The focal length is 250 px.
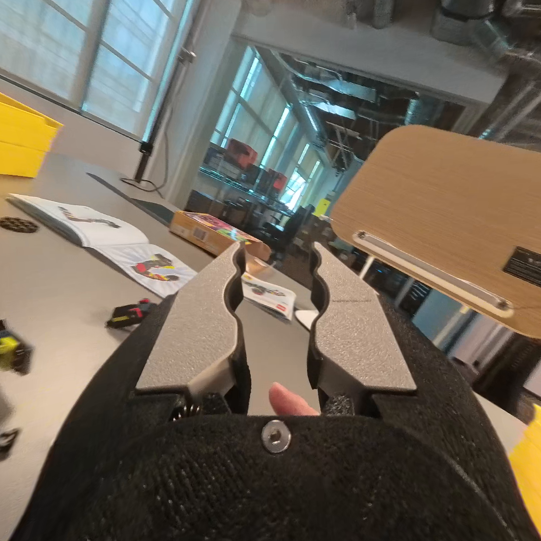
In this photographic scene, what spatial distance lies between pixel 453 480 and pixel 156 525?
2.03 inches

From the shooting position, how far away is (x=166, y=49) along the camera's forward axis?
9.314ft

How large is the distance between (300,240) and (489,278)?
12.577 ft

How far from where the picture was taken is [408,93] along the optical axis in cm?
295.8

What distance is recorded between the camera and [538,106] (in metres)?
2.281

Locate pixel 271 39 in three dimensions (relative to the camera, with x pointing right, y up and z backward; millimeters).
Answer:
(25, 2645, -2754)

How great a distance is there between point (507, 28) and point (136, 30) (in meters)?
3.340

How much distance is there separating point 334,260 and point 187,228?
1.427ft

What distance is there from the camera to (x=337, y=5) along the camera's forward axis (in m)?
2.426

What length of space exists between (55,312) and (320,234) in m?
4.085

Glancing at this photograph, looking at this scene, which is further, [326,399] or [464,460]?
[326,399]

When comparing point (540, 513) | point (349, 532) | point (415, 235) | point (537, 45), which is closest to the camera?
point (349, 532)

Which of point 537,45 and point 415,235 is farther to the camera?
point 537,45

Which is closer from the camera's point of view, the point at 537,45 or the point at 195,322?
the point at 195,322

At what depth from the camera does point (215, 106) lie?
322.7cm

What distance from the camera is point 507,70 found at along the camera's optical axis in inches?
75.86

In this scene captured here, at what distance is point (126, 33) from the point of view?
96.98 inches

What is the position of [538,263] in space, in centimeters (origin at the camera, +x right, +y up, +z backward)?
(33.6, 0.9, -29.5)

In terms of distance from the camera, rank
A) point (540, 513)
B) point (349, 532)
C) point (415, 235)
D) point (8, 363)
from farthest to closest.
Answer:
1. point (415, 235)
2. point (540, 513)
3. point (8, 363)
4. point (349, 532)

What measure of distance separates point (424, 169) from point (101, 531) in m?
0.480

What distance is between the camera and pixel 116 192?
585mm

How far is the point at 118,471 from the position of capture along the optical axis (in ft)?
0.155

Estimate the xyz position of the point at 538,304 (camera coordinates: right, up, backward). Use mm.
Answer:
(323, -40, -285)
